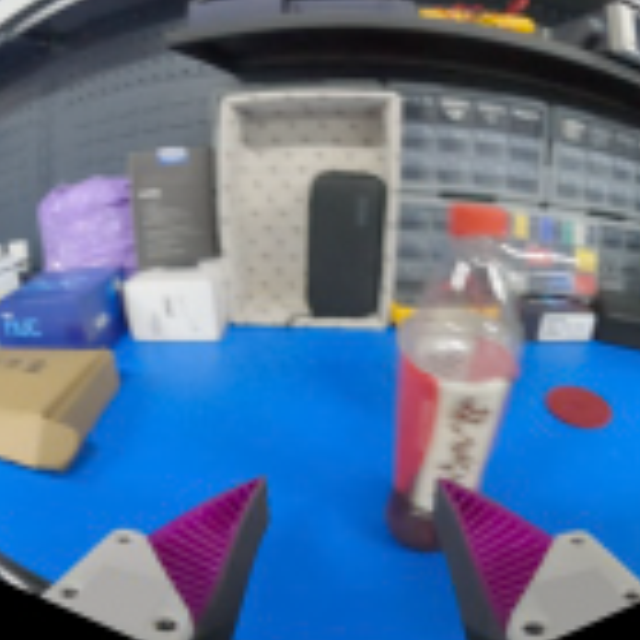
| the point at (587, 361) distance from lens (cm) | 49.4 |
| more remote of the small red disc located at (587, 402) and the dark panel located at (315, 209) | dark panel |
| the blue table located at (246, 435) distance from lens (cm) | 38.0 |
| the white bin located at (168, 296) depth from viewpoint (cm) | 55.5 |
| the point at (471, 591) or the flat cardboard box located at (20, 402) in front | point at (471, 591) |
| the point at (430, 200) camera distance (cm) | 61.1 |
